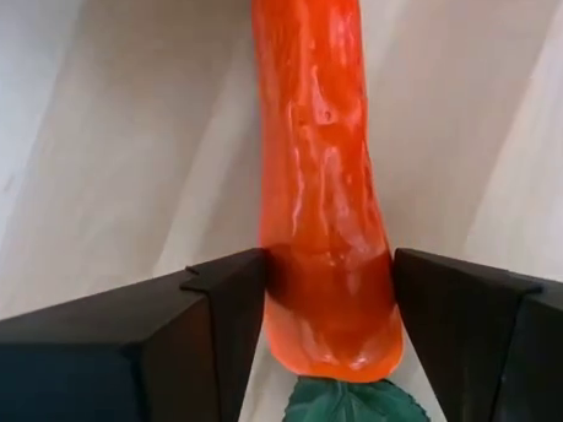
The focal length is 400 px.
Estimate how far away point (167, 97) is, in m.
0.102
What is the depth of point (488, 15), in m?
0.109
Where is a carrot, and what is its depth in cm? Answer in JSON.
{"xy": [320, 190], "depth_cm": 8.9}
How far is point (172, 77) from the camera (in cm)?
10.2
